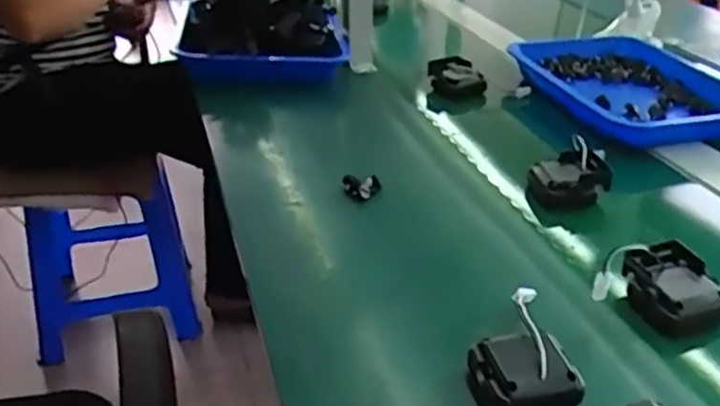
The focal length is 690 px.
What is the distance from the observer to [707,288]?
0.585 m

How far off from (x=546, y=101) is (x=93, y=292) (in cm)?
120.8

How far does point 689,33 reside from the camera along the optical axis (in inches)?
94.63

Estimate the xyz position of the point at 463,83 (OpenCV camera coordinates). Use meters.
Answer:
(0.159, -0.183, 1.039)

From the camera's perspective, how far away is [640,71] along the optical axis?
3.593 ft

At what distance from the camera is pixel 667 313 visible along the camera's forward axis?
1.853ft

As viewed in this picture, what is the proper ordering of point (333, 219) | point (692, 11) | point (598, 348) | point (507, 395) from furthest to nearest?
point (692, 11)
point (333, 219)
point (598, 348)
point (507, 395)

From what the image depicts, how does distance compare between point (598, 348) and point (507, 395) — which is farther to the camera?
point (598, 348)

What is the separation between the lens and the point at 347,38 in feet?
3.782

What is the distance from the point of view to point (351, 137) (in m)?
1.027

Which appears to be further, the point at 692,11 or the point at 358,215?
the point at 692,11

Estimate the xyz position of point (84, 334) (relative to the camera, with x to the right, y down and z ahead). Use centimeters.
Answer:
(-65.1, 31.2, 171.7)

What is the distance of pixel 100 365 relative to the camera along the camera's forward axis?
178.1 centimetres

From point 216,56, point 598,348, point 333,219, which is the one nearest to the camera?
point 598,348

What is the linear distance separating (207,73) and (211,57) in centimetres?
2.6

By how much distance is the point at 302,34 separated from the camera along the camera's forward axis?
1.098 meters

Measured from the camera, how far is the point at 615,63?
3.670ft

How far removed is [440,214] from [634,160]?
0.340 m

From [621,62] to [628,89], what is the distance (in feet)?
0.202

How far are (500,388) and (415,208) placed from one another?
314 mm

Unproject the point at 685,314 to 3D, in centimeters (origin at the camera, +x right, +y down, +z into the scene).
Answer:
(27.5, 9.4, 56.4)

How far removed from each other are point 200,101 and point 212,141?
83 millimetres
